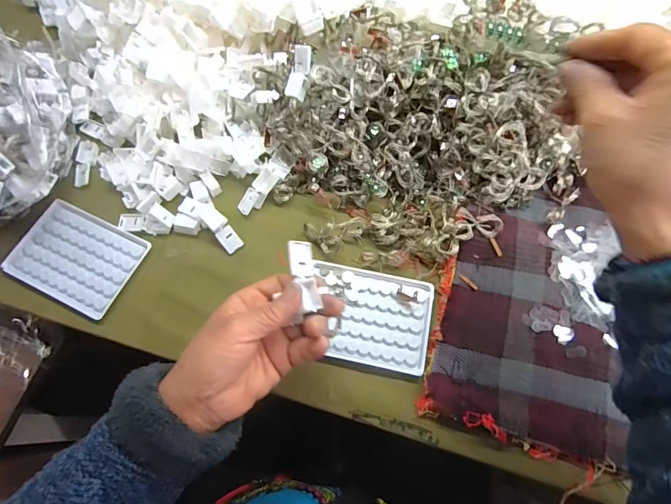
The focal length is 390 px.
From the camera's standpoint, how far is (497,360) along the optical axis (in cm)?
37.2

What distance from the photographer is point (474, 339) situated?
380 millimetres

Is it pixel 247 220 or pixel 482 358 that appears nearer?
pixel 482 358

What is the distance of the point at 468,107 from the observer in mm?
406

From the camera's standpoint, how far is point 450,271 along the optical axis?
1.335 ft

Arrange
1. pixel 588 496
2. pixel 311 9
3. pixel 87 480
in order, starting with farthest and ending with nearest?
pixel 311 9
pixel 588 496
pixel 87 480

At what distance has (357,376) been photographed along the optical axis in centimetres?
37.3

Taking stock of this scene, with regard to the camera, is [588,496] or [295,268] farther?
[588,496]

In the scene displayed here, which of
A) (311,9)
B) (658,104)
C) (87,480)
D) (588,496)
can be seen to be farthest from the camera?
(311,9)

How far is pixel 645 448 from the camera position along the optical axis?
0.244m

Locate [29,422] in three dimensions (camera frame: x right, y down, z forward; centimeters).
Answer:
(-40.3, 22.5, 49.6)

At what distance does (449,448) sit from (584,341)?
16.5 cm

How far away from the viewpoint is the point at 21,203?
0.376m

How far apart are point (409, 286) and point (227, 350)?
0.669 ft

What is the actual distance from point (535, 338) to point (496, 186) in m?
0.157

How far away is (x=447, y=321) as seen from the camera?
38.7 centimetres

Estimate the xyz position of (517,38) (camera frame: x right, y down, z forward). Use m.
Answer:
(0.170, -0.199, 0.385)

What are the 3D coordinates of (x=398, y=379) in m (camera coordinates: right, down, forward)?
(0.061, 0.123, 0.373)

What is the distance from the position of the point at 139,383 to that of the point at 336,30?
1.300 feet

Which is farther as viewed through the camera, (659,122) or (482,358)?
(482,358)

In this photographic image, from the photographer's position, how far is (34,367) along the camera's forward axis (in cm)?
41.0

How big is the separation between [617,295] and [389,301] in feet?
0.645

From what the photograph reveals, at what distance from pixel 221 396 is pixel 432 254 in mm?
255
